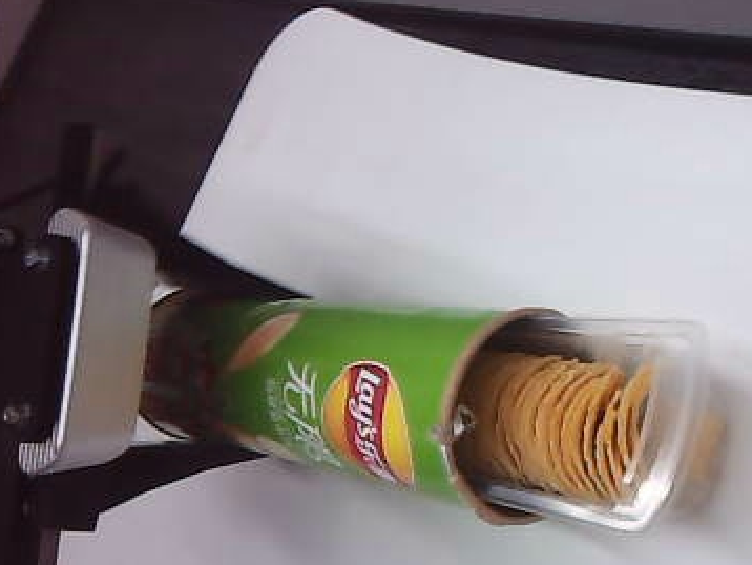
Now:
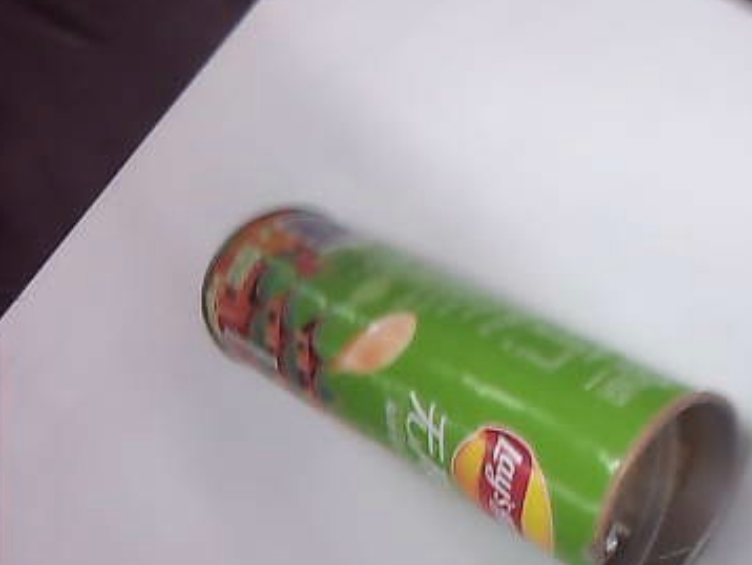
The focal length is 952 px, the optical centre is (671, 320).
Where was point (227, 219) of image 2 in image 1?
hidden
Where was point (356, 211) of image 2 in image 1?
hidden
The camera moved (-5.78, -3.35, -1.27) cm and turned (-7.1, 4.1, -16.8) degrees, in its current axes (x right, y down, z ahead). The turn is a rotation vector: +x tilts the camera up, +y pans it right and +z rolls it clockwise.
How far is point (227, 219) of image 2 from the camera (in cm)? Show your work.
Same point in image 1: hidden, so can't triangulate
Depth ≈ 48.4 cm
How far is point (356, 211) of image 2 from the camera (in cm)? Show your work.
Same point in image 1: hidden, so can't triangulate
Depth ≈ 44.9 cm
